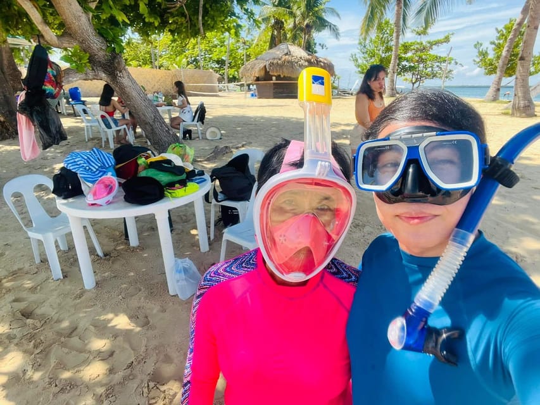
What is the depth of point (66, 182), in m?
2.846
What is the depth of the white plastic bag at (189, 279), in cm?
289.1
